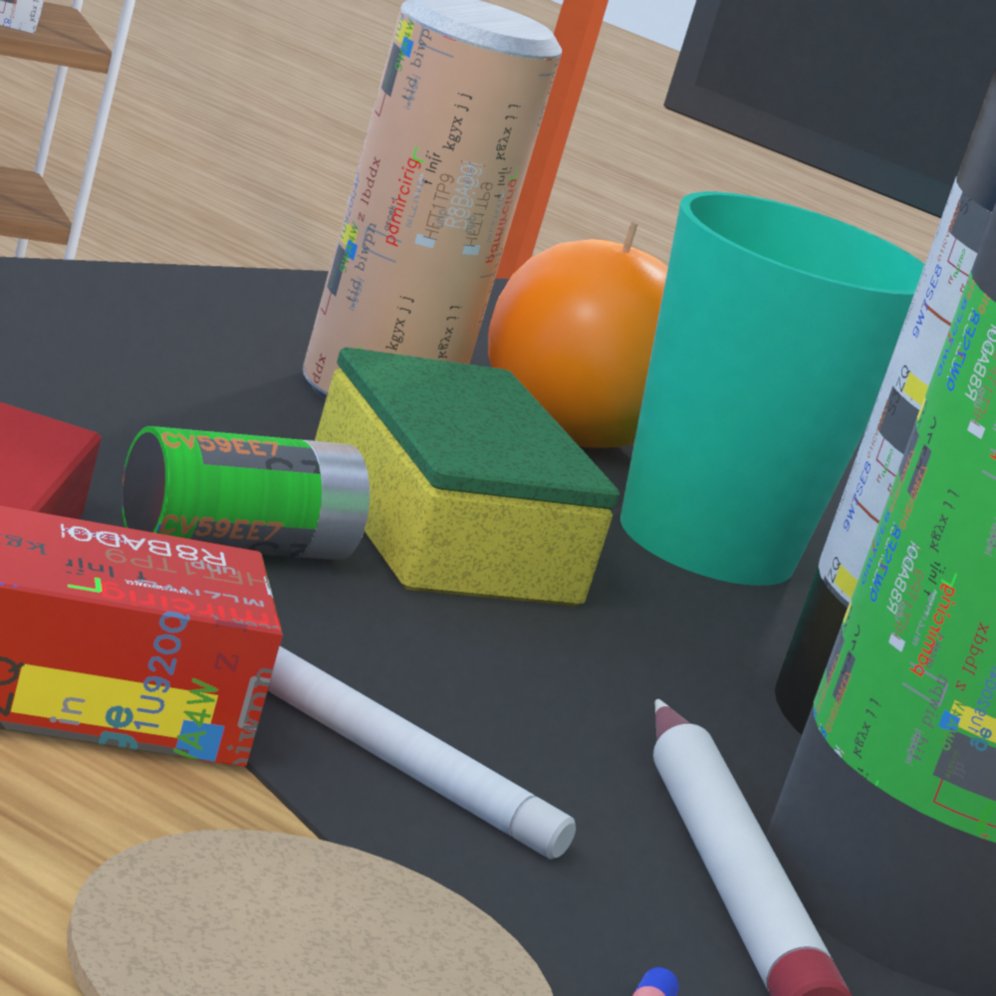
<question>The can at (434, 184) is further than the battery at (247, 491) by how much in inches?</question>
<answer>The extra depth of the can at (434, 184) over the battery at (247, 491) is 4.6 in.</answer>
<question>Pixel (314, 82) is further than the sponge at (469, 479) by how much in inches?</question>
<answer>The extra depth of pixel (314, 82) over the sponge at (469, 479) is 147.1 in.</answer>
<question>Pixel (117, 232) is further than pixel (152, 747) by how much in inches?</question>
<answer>The extra depth of pixel (117, 232) over pixel (152, 747) is 110.0 in.</answer>
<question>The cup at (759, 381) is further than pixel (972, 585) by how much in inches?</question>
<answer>The extra depth of the cup at (759, 381) over pixel (972, 585) is 7.8 in.</answer>
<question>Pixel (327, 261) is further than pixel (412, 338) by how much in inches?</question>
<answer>The extra depth of pixel (327, 261) over pixel (412, 338) is 106.3 in.</answer>
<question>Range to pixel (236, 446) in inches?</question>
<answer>From where the picture was taken, pixel (236, 446) is about 28.6 in away.</answer>
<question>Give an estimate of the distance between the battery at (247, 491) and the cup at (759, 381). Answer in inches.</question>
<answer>Going straight from the battery at (247, 491) to the cup at (759, 381) covers 6.6 in.</answer>
